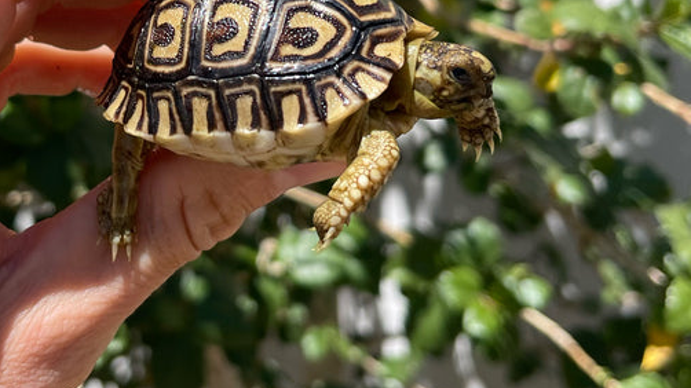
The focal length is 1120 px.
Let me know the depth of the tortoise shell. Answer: approx. 7.3 inches
